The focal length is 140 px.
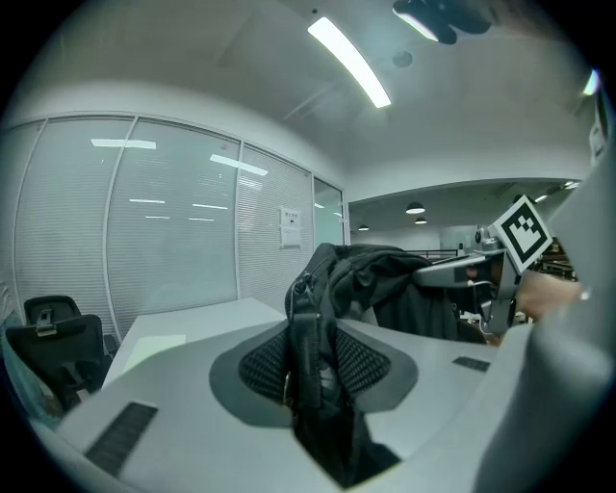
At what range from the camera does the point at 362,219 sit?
5.936 metres

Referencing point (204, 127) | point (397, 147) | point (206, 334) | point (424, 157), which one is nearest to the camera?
point (206, 334)

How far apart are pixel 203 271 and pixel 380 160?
3.104 meters

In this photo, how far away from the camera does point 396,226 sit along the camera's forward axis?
5.572m

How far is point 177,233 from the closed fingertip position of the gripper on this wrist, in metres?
1.306

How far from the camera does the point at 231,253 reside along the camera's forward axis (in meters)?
1.236

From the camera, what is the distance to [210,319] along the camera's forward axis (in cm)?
81.1

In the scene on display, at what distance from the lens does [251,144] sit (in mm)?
1360

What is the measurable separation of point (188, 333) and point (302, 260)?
1.446m

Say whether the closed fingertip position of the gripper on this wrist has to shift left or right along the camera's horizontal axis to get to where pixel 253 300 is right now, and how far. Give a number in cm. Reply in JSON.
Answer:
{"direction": "left", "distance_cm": 49.0}

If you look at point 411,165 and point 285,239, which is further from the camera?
point 411,165

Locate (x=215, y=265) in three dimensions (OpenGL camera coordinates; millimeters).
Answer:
(-795, -165, -1124)

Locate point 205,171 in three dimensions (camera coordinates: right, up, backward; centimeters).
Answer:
(-90.6, 66.5, -105.2)

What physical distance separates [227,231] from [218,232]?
0.080m

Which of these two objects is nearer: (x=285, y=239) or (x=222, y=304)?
(x=222, y=304)

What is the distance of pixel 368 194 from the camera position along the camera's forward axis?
2.485 metres

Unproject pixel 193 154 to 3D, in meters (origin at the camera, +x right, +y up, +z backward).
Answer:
(-1.004, 0.815, -0.960)

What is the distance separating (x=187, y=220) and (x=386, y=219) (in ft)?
21.264

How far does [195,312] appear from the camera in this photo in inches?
35.00

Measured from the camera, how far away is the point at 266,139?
1.505 metres

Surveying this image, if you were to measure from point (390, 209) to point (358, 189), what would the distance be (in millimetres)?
3802

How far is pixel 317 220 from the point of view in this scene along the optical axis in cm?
219.2

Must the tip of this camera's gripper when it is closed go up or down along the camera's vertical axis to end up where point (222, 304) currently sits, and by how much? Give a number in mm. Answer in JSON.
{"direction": "down", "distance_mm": 448}

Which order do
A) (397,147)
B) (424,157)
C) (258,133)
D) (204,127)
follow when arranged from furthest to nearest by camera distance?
(397,147) > (424,157) > (258,133) > (204,127)

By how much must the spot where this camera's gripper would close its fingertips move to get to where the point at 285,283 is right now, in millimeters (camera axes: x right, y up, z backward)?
(-265, -387, -1553)

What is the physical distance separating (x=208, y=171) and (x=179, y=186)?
11.44 inches
